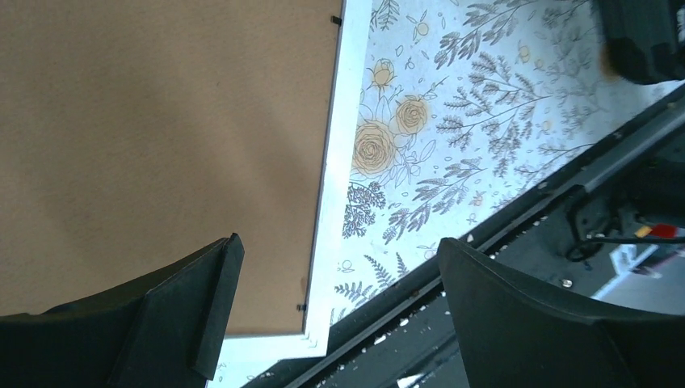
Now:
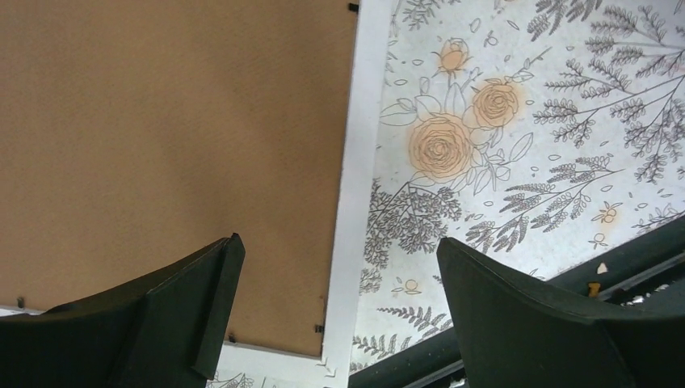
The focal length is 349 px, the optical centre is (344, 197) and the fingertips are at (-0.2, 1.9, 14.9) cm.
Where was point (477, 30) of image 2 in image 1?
[401, 54]
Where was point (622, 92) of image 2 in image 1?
[487, 114]
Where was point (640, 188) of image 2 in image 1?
[495, 181]
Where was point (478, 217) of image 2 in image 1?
[397, 205]
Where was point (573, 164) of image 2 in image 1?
[459, 164]
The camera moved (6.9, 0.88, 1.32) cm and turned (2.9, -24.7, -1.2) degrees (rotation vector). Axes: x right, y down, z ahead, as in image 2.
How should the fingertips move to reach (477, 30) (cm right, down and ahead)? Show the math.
Match in image 1: (401, 54)
Lens distortion: small
With the camera's turn undone = (401, 54) rotated by (-2.9, 24.7, 1.2) degrees = (579, 53)
Disparity in x = 579 - 477 = 102 px
Pixels from centre = 579 - 344 = 235 px
Depth = (focal length × move right - pixels from centre × move ahead) / disparity = (349 × 6.9 - 235 × 1.32) / 102 = (2408.1 - 310.2) / 102 = 2097.9 / 102 = 20.6 cm
Right of the camera ≈ 8.0 cm
Down from the camera ≈ -10.0 cm
Offset = (right, down, depth) - fingertips = (8.0, -10.0, 20.6) - (-0.2, 1.9, 14.9) = (8.2, -11.9, 5.7) cm
Between the fingers? no
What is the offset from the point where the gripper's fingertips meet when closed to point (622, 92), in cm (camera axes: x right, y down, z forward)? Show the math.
Match in image 1: (487, 114)
Lens distortion: small
With the camera's turn undone = (487, 114) rotated by (-2.9, 24.7, 1.2) degrees = (716, 113)
Disparity in x = 716 - 622 = 94 px
Pixels from centre = 716 - 344 = 372 px
Depth = (focal length × move right - pixels from centre × move ahead) / disparity = (349 × 6.9 - 372 × 1.32) / 94 = (2408.1 - 491.04) / 94 = 1917.06 / 94 = 20.4 cm
Right of the camera ≈ 16.5 cm
Down from the camera ≈ -6.3 cm
Offset = (right, down, depth) - fingertips = (16.5, -6.3, 20.4) - (-0.2, 1.9, 14.9) = (16.7, -8.2, 5.5) cm
Between the fingers? no
